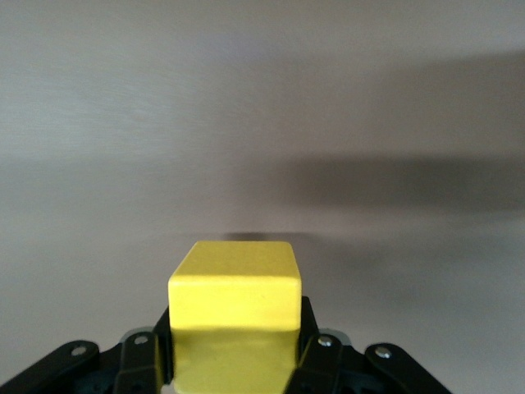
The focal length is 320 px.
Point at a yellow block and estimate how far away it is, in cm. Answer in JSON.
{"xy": [234, 290], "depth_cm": 12.4}
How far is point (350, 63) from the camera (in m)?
0.18
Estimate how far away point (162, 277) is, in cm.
20.3
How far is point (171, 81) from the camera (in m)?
0.18
